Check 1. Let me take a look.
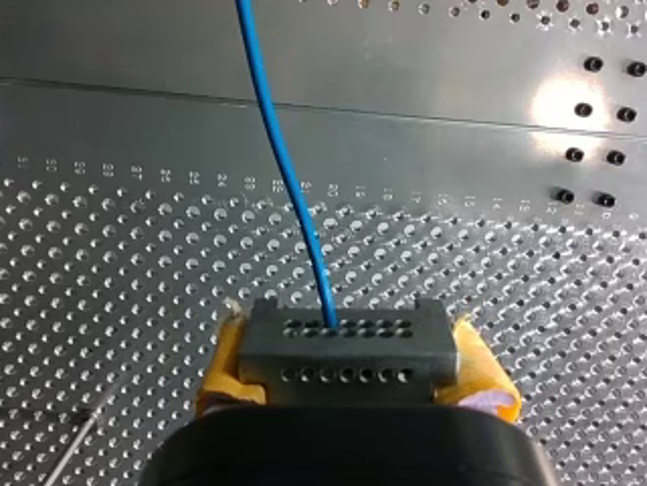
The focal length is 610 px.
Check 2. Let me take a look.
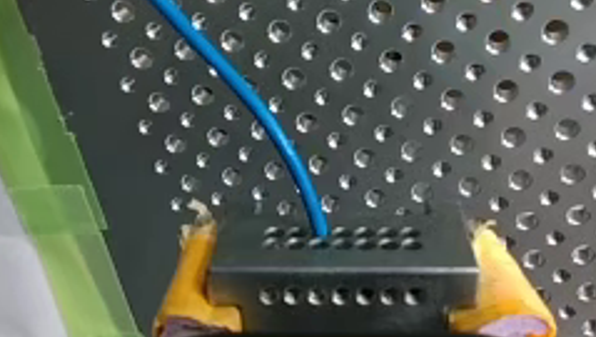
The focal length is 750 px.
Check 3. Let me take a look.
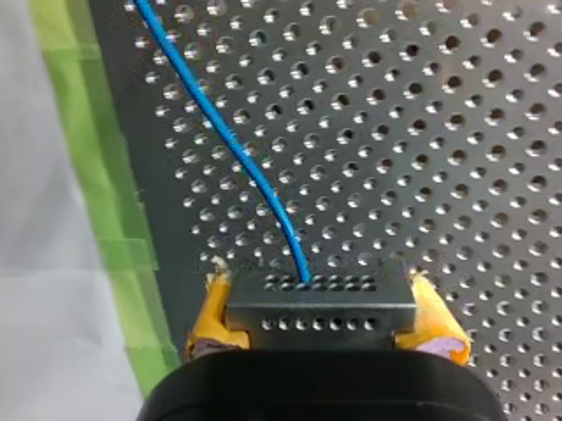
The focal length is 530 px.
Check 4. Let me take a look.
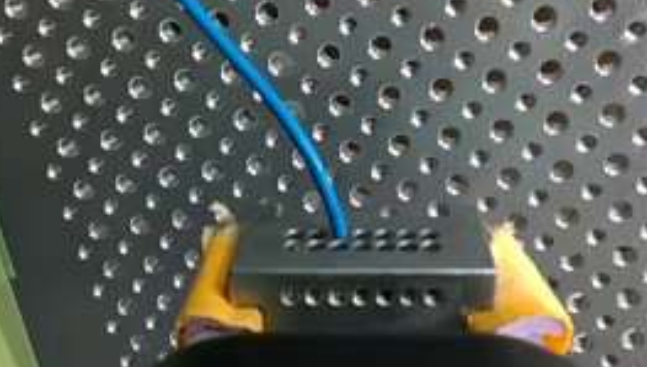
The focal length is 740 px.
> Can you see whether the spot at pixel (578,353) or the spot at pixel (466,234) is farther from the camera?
the spot at pixel (578,353)
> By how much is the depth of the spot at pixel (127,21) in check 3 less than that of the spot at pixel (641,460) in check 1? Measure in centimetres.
18.9 centimetres
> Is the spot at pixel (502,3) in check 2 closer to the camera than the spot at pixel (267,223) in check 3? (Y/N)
Y
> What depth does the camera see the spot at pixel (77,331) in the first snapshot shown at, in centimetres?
47.4 centimetres
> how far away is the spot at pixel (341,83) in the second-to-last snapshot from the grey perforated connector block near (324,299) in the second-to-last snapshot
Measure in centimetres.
20.3 centimetres
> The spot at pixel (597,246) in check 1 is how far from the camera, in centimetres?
44.9 centimetres
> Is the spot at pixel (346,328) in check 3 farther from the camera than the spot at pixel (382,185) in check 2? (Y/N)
N
